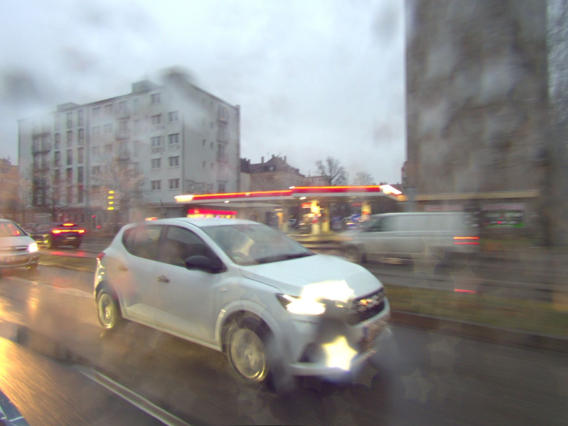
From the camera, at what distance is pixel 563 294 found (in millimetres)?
18072

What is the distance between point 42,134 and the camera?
180 ft

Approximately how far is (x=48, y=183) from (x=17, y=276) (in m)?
54.9

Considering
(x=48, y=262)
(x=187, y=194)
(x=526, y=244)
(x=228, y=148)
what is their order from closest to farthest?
(x=48, y=262) < (x=526, y=244) < (x=187, y=194) < (x=228, y=148)

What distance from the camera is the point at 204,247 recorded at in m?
5.09

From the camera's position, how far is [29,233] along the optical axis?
10490mm

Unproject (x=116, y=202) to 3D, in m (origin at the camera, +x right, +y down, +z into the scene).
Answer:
(-18.41, -1.16, 38.02)

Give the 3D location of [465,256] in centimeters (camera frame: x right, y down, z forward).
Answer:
(622, 145, 1246)

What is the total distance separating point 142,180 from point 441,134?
36606 millimetres

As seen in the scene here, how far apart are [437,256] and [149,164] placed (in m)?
40.8

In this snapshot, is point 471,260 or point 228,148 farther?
point 228,148

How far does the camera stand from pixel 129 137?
4696 centimetres

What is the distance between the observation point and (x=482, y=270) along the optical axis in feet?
39.4

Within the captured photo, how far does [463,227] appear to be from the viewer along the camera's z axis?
12.5 metres

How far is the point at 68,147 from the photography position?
173ft

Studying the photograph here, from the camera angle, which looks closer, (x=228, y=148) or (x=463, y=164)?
(x=463, y=164)

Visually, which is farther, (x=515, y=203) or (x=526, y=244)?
(x=515, y=203)

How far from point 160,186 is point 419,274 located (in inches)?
1502

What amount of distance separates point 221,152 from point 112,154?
1517 centimetres

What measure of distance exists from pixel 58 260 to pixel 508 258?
710 inches

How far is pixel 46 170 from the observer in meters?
55.0

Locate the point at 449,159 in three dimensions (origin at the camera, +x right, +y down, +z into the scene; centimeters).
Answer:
(1748, -551, 3840)

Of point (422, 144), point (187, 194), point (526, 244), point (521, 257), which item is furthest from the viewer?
point (187, 194)
